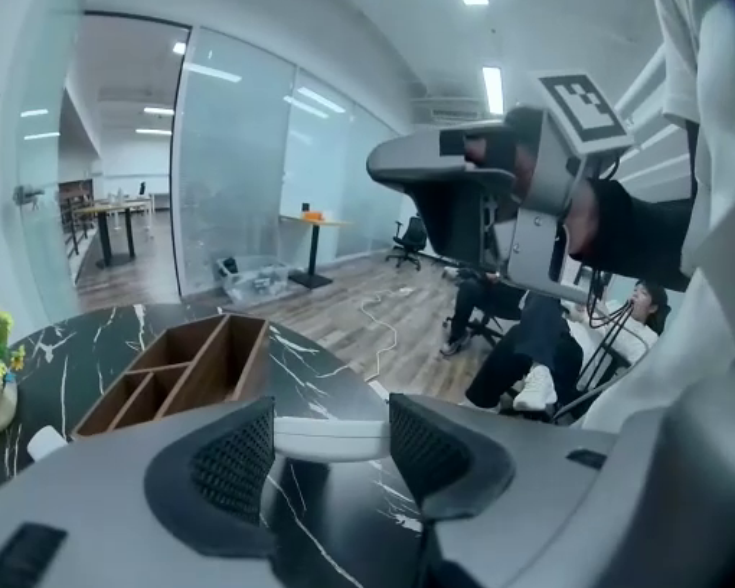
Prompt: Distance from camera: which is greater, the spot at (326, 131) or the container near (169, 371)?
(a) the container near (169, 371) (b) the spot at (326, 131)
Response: b

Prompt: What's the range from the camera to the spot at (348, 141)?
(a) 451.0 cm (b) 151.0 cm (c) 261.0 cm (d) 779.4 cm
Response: c

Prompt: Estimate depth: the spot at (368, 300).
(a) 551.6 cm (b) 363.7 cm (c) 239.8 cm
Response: c

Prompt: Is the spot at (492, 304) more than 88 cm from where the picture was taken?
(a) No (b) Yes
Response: b

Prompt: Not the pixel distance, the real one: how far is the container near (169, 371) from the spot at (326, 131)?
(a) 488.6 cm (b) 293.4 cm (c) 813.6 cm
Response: b

